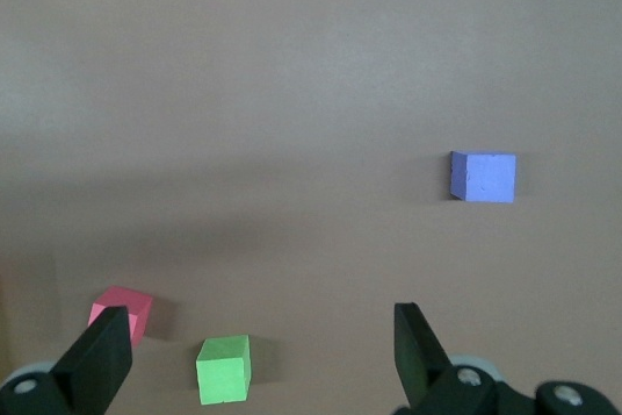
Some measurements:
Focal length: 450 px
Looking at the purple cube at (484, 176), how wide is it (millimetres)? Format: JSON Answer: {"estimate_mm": 75}
